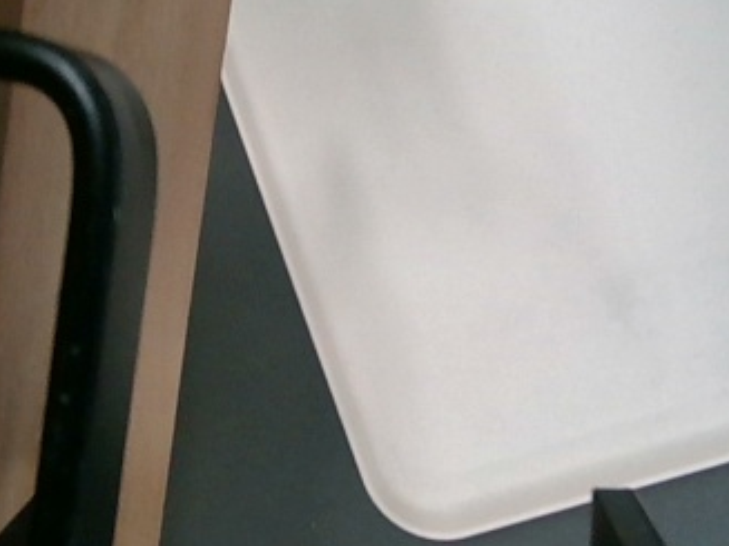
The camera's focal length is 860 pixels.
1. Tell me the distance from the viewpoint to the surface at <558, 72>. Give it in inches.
13.8 in
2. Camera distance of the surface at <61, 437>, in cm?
11.1 cm
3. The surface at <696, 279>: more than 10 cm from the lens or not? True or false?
True
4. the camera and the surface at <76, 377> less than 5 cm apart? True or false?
False
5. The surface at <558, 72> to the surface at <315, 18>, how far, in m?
0.109 m
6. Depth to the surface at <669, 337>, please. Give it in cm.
34.9 cm
